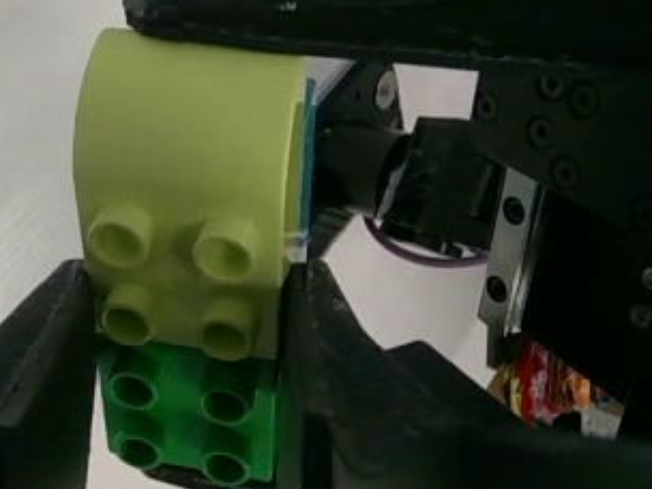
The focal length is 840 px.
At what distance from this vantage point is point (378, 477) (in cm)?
3.4

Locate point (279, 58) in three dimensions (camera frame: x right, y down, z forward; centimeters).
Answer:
(-0.7, -2.6, 11.9)

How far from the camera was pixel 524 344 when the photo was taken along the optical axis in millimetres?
215

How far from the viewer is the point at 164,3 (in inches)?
4.64

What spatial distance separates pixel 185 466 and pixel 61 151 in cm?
27.9

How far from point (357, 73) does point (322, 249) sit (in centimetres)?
13.3

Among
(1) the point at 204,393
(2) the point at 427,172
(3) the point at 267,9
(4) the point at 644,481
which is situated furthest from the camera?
(2) the point at 427,172

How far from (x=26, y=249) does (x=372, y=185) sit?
0.238 m

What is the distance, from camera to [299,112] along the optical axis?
12.2 centimetres

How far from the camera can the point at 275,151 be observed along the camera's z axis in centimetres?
11.5

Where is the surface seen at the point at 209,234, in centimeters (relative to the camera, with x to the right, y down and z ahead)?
(-1.6, -0.1, 11.6)

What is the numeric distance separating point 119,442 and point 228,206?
0.115 feet

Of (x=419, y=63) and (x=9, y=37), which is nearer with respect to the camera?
(x=419, y=63)

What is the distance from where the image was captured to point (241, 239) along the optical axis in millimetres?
116

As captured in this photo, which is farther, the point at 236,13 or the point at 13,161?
the point at 13,161

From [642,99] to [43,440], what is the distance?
4.58 inches

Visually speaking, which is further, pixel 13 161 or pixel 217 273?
pixel 13 161

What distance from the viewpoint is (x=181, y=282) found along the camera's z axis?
0.125m

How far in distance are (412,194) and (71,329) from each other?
0.434 m

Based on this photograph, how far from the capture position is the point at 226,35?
117 mm

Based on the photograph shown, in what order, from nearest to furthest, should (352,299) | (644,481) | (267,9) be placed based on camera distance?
1. (644,481)
2. (267,9)
3. (352,299)

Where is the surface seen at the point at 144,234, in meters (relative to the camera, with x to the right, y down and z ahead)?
(-0.026, -0.001, 0.118)

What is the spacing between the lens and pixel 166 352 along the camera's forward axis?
5.29 inches
